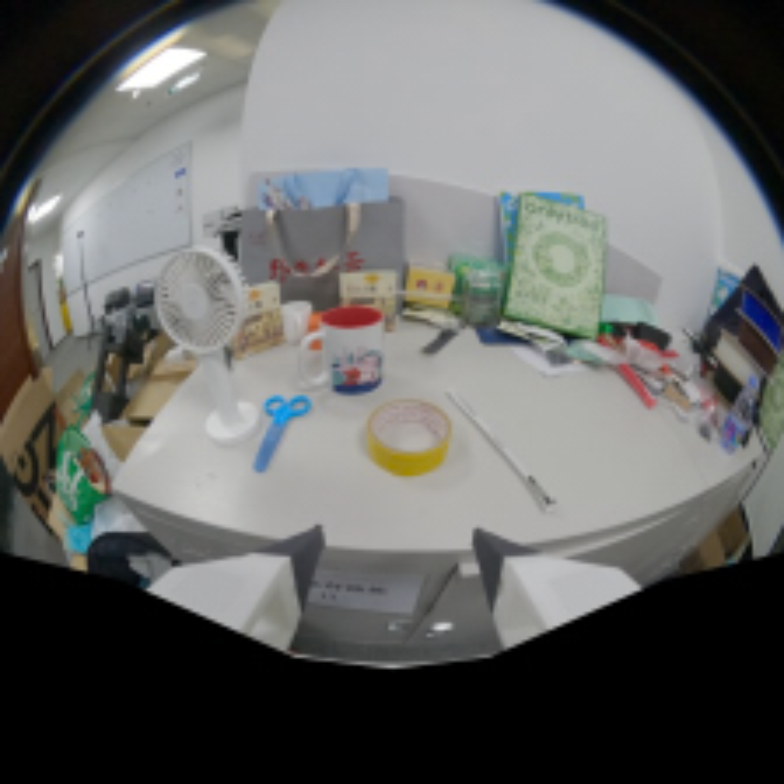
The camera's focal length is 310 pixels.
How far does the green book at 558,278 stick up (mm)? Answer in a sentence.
It's 274 mm tall.
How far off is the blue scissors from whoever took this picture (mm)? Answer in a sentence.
It's 355 mm away.
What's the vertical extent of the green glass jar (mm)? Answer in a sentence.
I'd say 114 mm.
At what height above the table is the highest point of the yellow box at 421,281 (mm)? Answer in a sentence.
Its top is 103 mm up.
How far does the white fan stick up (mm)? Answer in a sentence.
It's 207 mm tall.
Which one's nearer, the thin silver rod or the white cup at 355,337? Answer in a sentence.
The thin silver rod sits closer.
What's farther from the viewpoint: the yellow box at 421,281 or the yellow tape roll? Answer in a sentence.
It's the yellow box.
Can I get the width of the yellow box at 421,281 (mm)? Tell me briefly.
About 91 mm.
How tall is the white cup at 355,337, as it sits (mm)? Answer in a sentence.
It's 93 mm tall.
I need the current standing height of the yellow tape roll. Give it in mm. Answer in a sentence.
I'd say 31 mm.
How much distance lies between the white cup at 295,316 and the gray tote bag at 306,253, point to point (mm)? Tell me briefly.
Somewhere around 123 mm.
